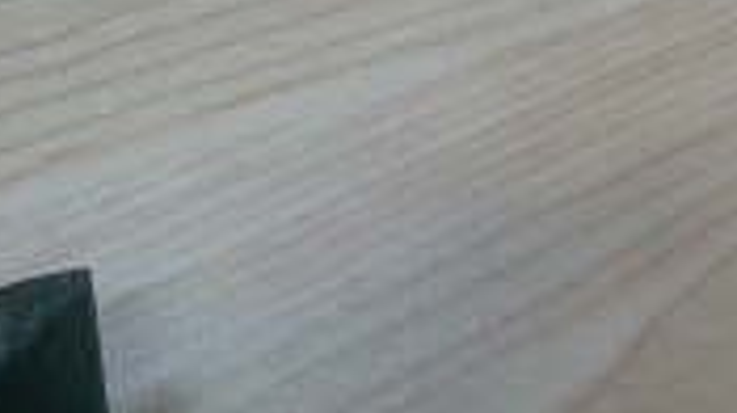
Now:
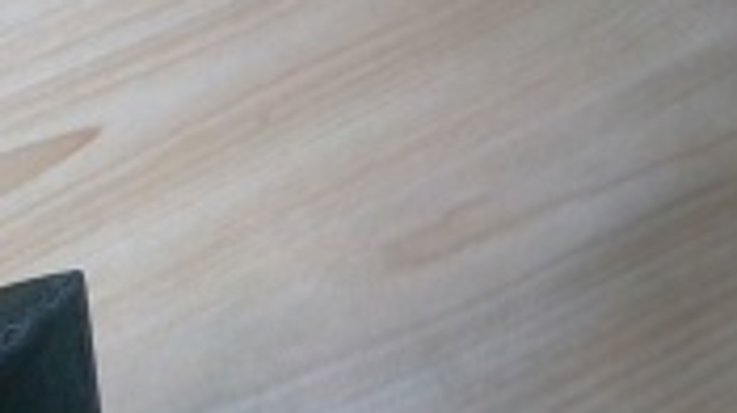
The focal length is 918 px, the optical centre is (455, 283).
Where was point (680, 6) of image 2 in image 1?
out of view
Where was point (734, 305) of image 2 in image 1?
out of view
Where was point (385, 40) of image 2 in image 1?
out of view
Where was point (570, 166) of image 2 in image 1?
out of view
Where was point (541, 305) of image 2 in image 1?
out of view
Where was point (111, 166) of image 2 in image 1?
out of view
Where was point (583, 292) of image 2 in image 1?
out of view
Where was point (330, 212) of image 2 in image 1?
out of view
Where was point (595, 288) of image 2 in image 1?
out of view
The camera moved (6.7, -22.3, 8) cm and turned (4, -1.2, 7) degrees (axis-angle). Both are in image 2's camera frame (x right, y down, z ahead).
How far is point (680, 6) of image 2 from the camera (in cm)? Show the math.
Same point in image 1: out of view, so can't triangulate
Depth ≈ 17.6 cm
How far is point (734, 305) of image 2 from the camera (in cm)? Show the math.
Same point in image 1: out of view, so can't triangulate
Depth ≈ 14.4 cm
